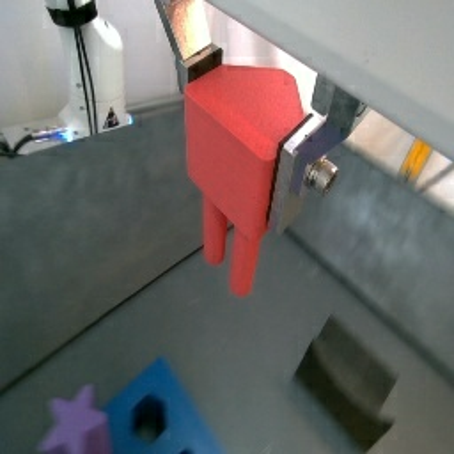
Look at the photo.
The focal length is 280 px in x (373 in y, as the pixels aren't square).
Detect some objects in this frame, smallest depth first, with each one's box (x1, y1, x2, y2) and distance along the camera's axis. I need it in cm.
1. purple star block: [39, 385, 112, 454]; 21.2 cm
2. blue board with holes: [105, 358, 223, 454]; 35.6 cm
3. dark gray curved block: [296, 317, 395, 450]; 44.5 cm

